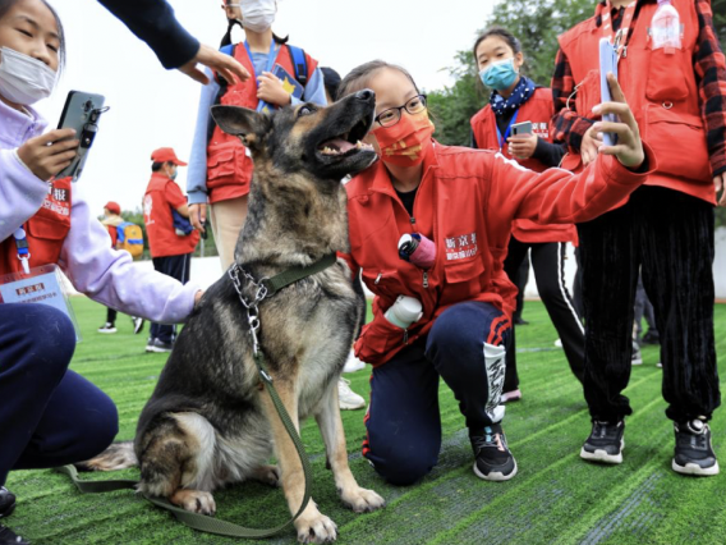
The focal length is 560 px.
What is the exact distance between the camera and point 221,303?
7.61 ft

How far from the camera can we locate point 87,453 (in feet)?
7.20

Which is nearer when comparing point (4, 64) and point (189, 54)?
point (4, 64)

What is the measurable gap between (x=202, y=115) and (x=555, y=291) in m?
2.56

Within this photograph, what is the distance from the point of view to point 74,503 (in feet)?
7.60

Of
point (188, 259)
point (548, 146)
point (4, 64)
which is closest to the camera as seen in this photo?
point (4, 64)

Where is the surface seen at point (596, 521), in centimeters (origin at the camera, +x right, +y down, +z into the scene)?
(84, 89, 202)

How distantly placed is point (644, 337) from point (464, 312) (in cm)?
516

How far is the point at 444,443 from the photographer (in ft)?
10.1

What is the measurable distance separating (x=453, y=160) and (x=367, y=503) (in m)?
1.56

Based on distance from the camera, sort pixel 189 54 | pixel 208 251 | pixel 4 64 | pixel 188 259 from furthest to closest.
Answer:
pixel 208 251, pixel 188 259, pixel 189 54, pixel 4 64

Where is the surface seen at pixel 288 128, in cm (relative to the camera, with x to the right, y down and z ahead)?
(-33, -64, 245)

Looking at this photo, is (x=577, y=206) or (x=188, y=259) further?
(x=188, y=259)

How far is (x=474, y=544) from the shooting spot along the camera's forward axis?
6.09 feet

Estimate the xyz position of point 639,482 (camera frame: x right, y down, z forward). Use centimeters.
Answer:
(117, 89, 237)

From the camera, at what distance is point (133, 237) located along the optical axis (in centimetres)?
1107

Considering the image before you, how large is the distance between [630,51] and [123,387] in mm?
4562

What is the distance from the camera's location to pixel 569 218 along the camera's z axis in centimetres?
220

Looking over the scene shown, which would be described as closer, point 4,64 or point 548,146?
point 4,64

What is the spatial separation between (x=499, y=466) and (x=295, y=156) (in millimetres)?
1622

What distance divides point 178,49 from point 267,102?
116cm

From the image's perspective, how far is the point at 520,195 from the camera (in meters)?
2.46

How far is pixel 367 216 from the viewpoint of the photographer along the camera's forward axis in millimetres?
2659
